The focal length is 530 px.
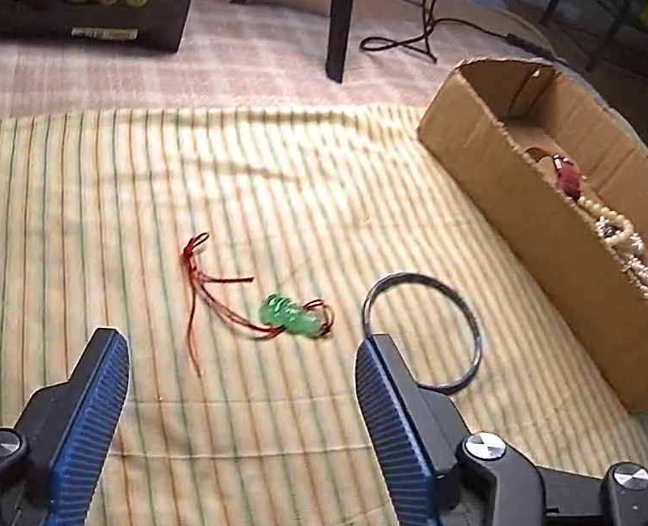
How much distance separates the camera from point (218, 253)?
257 millimetres

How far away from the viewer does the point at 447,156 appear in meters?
0.358

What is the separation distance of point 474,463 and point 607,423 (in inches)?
10.06

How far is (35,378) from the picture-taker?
184 millimetres

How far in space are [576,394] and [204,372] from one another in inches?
8.49

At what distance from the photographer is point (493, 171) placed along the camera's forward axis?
32.3cm

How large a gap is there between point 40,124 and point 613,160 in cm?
44.6

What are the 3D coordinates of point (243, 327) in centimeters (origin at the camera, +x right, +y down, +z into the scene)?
(-3.6, 2.9, 23.7)

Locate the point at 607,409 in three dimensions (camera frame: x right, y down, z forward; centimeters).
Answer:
(17.8, 9.3, 28.6)

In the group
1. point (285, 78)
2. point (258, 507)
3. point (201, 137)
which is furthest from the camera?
point (285, 78)

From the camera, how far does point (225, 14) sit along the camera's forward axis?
411mm

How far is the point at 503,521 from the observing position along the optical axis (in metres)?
0.067

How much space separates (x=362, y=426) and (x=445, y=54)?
0.413 meters

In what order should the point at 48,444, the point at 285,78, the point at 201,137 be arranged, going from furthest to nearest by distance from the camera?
the point at 285,78
the point at 201,137
the point at 48,444

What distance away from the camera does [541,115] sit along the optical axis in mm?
451

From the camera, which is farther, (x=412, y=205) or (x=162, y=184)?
(x=412, y=205)

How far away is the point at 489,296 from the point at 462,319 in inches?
1.18

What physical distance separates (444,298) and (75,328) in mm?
193

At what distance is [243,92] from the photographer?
0.344m

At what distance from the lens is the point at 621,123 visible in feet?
1.856

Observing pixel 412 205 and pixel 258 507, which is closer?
pixel 258 507

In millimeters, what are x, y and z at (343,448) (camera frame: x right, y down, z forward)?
(10, 80, 219)

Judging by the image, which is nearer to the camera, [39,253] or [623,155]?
[39,253]
